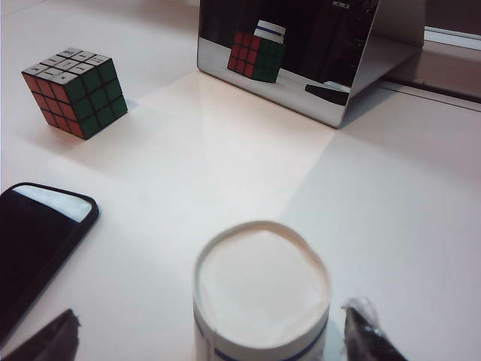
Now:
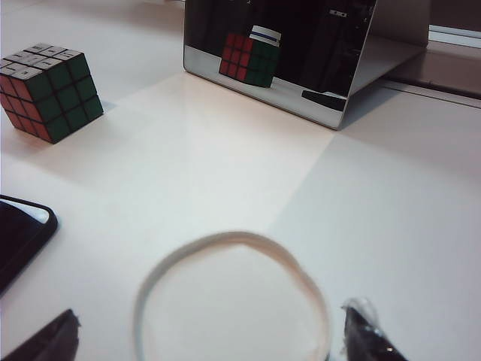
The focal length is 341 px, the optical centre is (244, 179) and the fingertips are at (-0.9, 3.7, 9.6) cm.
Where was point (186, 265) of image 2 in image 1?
[225, 247]
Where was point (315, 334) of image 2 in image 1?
[319, 292]
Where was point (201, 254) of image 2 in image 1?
[235, 238]
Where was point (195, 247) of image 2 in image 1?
[230, 232]
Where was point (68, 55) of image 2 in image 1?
[98, 60]
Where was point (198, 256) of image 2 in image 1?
[233, 239]
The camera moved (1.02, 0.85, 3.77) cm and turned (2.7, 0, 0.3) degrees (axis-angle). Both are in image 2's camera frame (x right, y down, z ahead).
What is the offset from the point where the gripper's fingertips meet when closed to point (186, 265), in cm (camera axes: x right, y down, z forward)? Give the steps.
In image 1: (225, 247)
Lens distortion: small
Without the rotation = (225, 247) rotated by (-2.7, 0, -0.3) degrees = (225, 264)
Parallax in x = 225 - 186 = 39 px
Pixels from centre = 225 - 244 = -19 px
Depth = (focal length * move right - pixels from centre * move ahead) / parallax = (341 * 1.02 - (-19) * 3.77) / 39 = (347.82 - (-71.63)) / 39 = 419.45 / 39 = 10.8 cm
Right of the camera = (x - centre x) * depth / focal length = (186 - 244) * 10.8 / 341 = -1.8 cm
Down from the camera = (y - centre y) * depth / focal length = (265 - 179) * 10.8 / 341 = 2.7 cm
From the fingertips = (right, down, depth) - fingertips = (-1.8, 2.7, 10.8) - (-0.9, 3.7, 9.6) = (-0.9, -1.0, 1.2) cm
Is that point where the fingertips would close? no
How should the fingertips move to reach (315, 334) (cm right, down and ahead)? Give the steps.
In image 1: (319, 292)
Lens distortion: small
Without the rotation = (319, 292) rotated by (-2.7, 0, -0.3) degrees = (321, 310)
Parallax in y = 310 - 334 = -24 px
Pixels from centre = 310 - 179 = 131 px
Depth = (focal length * move down - pixels from centre * move ahead) / parallax = (341 * 0.85 - 131 * 3.77) / (-24) = (289.85 - 493.87) / (-24) = -204.02 / (-24) = 8.5 cm
Right of the camera = (x - centre x) * depth / focal length = (315 - 244) * 8.5 / 341 = 1.8 cm
Down from the camera = (y - centre y) * depth / focal length = (334 - 179) * 8.5 / 341 = 3.9 cm
From the fingertips = (right, down, depth) - fingertips = (1.8, 3.9, 8.5) - (-0.9, 3.7, 9.6) = (2.7, 0.2, -1.1) cm
Is that point where the fingertips would close? maybe
